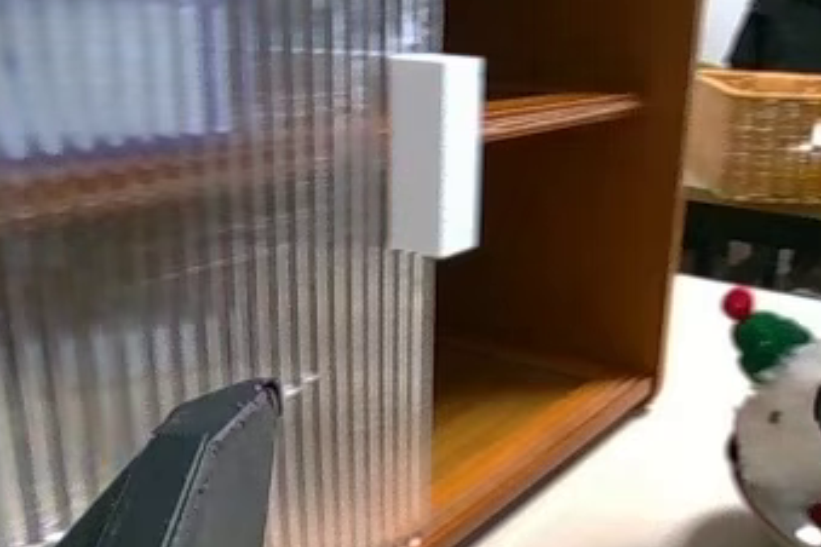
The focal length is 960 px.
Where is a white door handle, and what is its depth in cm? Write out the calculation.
Position in the image: (432, 153)
Opposite edges: (437, 54), (437, 257)
Apparent span = 257 - 54 = 203 px
Actual span ≈ 6.1 cm
Depth = focal length × actual span / apparent span = 960 × 6.1 / 203 = 28.8 cm
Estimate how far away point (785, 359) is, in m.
0.340
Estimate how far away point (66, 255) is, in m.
0.213
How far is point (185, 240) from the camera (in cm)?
24.1
